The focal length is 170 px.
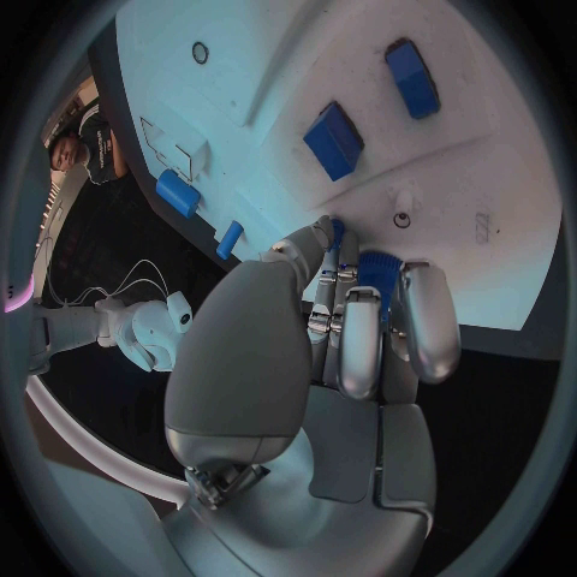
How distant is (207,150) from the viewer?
0.391 feet

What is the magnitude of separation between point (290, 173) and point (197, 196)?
16.7cm

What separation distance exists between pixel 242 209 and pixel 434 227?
0.577 ft

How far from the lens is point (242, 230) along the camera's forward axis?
193 mm

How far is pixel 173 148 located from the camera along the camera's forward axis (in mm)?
102

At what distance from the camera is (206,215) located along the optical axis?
255 millimetres

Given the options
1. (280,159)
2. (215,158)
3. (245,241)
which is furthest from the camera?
(245,241)

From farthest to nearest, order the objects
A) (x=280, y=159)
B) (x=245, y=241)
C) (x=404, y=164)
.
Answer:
(x=245, y=241), (x=280, y=159), (x=404, y=164)

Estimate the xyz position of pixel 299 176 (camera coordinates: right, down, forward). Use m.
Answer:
(0.006, -0.059, 0.096)

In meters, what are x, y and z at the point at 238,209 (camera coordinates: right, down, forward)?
(-0.059, -0.073, 0.172)

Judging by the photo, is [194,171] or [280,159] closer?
[280,159]

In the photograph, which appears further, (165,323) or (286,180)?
(165,323)

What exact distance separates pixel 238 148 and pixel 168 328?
25.6cm

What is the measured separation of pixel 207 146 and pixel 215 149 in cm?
1.0

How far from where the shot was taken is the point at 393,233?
0.323ft

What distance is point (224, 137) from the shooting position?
3.94 inches

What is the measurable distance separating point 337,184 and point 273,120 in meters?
0.049

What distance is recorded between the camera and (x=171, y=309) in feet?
0.785

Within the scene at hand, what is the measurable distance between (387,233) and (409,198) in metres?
0.035

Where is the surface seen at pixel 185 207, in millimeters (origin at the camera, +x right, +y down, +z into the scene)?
(-143, -90, 185)

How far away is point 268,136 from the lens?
0.081 metres

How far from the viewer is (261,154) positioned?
95 millimetres
